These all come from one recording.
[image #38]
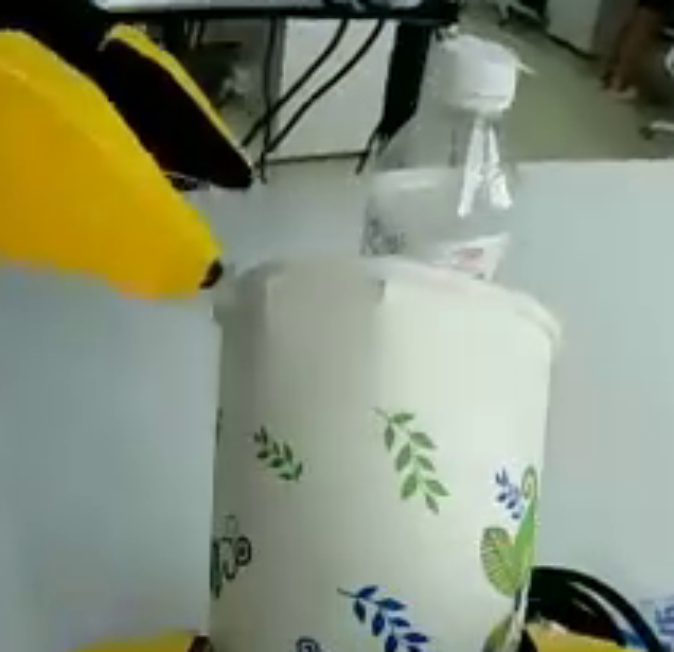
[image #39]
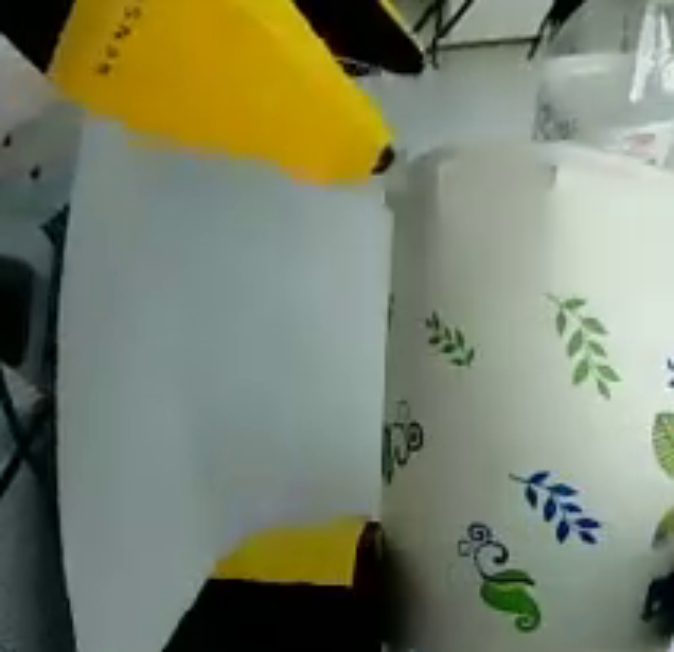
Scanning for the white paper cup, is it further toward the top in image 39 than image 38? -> Yes
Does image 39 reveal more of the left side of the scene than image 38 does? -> Yes
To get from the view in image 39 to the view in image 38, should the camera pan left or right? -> Right
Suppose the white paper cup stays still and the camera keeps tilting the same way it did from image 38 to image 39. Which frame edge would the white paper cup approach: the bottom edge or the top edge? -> The top edge
